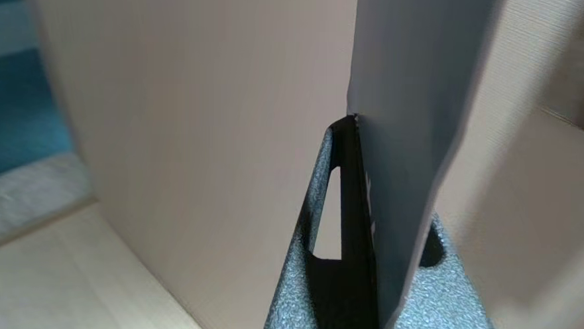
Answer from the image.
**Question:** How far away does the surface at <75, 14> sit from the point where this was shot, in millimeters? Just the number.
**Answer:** 701

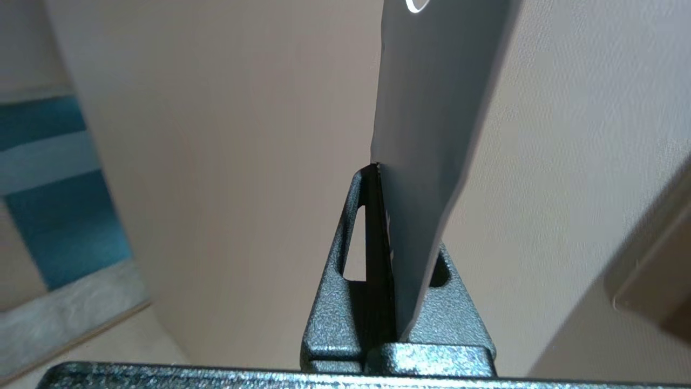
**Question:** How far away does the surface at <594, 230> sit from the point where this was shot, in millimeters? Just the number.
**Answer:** 176

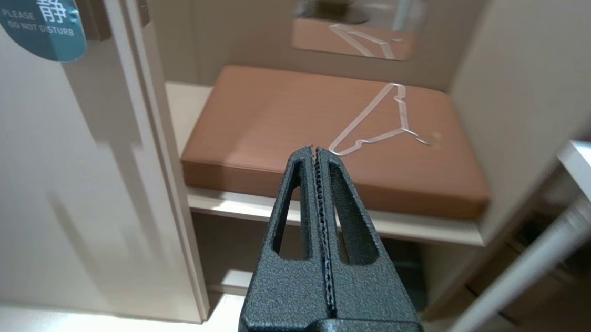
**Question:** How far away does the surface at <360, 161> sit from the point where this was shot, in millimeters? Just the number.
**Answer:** 778

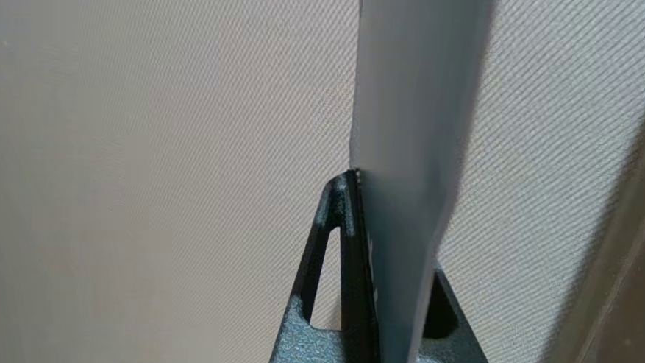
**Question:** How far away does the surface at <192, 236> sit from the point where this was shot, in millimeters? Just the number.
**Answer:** 217

